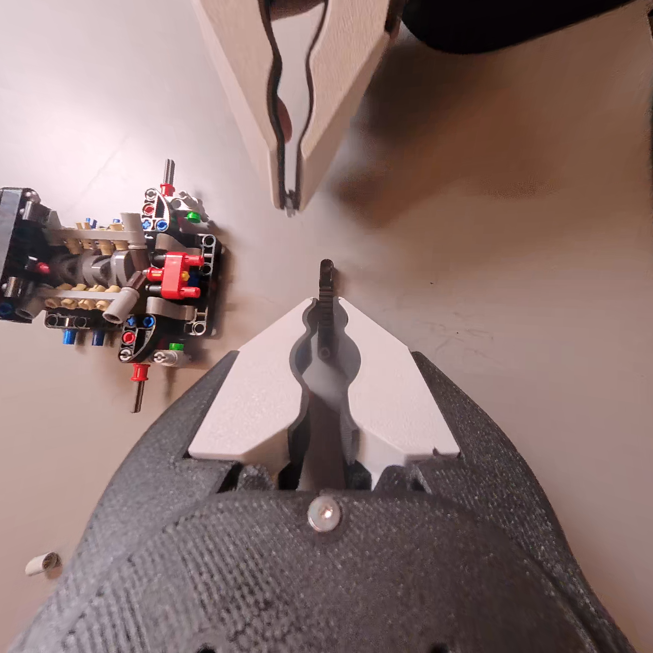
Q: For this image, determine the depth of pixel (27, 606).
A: 13.3 cm
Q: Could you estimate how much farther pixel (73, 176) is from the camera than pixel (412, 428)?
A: 9.6 cm
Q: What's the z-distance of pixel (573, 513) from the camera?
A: 14.0 cm
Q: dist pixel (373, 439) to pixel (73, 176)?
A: 22.6 cm
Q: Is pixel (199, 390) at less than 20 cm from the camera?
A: yes
